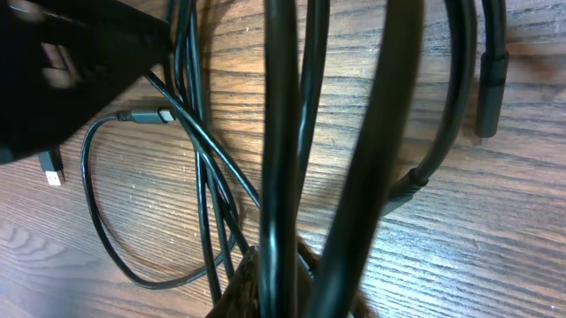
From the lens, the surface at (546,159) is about 10.3 centimeters away.
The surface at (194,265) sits 19.8 centimeters from the camera.
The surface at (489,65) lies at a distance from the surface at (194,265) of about 19.7 centimeters.
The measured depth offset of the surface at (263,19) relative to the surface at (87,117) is 3.3 centimeters.
